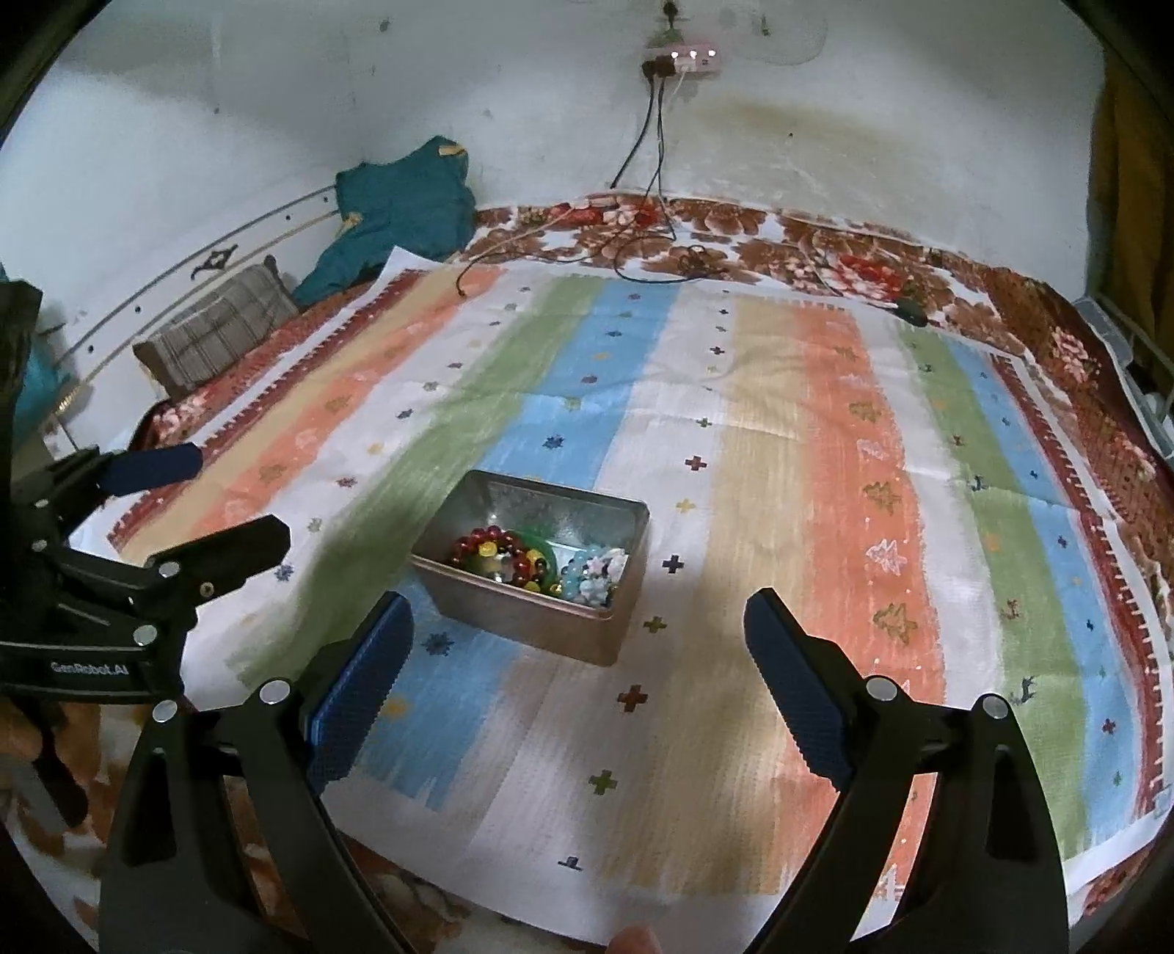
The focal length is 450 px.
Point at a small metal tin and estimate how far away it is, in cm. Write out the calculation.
Location: (572, 518)
Opposite edges: (508, 637), (547, 483)
Size in pixels = √((547 - 508)² + (637 - 483)²) = 159 px
Actual size ≈ 11.2 cm
Depth = focal length × actual size / size in pixels = 450 × 11.2 / 159 = 31.7 cm
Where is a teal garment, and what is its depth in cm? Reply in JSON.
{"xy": [413, 203], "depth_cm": 90.9}
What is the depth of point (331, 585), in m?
0.330
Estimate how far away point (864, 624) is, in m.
0.278
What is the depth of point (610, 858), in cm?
18.1
